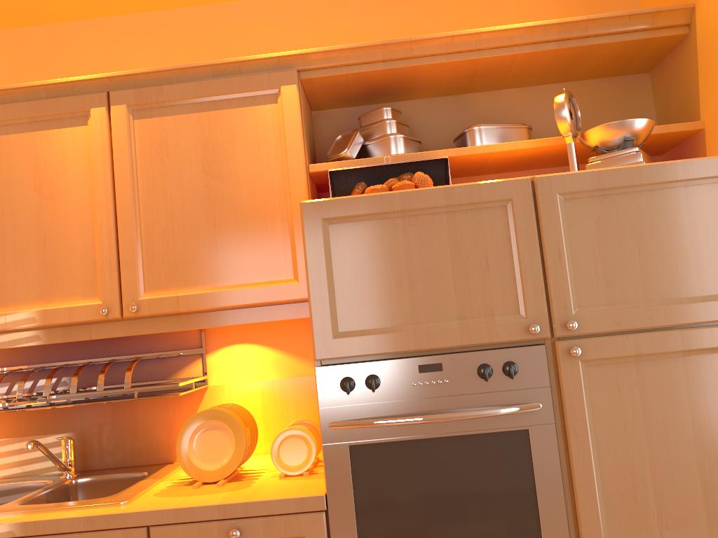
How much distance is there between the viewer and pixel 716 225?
5.09 feet

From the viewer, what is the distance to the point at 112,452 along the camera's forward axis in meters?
2.17

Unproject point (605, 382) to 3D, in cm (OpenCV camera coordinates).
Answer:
(61, 28, 153)

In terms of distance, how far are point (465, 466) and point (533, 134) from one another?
4.00 ft

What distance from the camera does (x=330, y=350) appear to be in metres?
1.56

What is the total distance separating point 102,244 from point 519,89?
150cm

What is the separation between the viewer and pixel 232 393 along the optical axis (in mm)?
2162

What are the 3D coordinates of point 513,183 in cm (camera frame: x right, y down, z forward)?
(39, -22, 158)

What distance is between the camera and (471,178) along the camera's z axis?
86.2 inches

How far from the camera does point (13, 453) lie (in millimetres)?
2183

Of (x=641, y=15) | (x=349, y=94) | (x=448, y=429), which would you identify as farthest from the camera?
(x=349, y=94)

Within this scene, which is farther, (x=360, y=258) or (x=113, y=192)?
(x=113, y=192)

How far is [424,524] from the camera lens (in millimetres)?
1518

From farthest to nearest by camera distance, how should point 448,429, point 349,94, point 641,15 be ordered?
point 349,94 → point 641,15 → point 448,429

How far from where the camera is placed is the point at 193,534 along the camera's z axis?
1539mm

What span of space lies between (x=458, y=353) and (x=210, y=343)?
1.00 meters

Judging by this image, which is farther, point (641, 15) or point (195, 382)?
point (195, 382)

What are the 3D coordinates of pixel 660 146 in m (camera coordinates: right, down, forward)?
(0.98, -0.40, 2.02)

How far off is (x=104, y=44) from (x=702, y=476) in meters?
2.36

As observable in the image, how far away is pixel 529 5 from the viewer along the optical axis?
224 cm

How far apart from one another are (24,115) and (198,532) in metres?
1.37

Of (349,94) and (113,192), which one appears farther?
(349,94)

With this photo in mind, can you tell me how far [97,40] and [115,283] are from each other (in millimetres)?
1017
